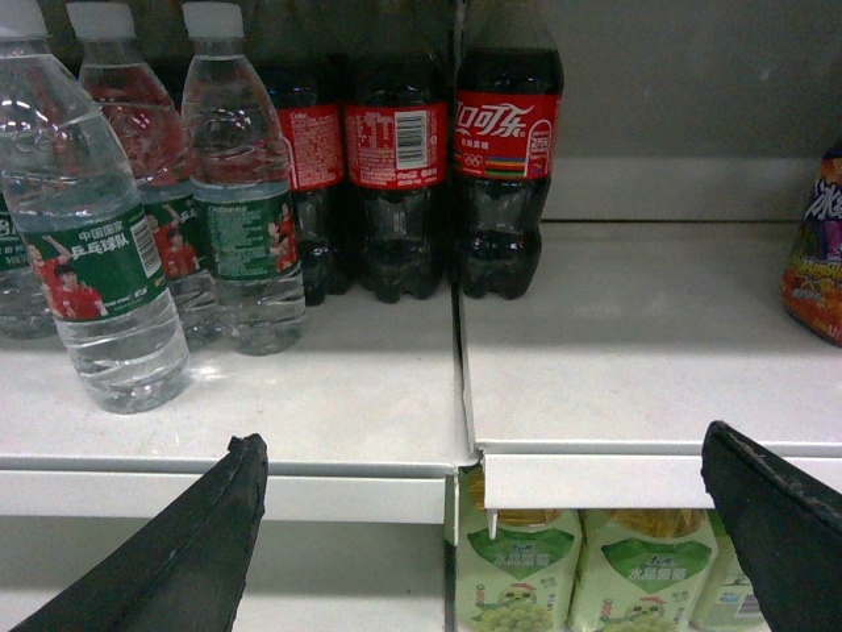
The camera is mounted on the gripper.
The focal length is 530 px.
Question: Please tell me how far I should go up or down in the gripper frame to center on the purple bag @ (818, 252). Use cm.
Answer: You'd move 7.5cm down.

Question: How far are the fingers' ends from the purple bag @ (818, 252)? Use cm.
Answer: 39.7cm, roughly.

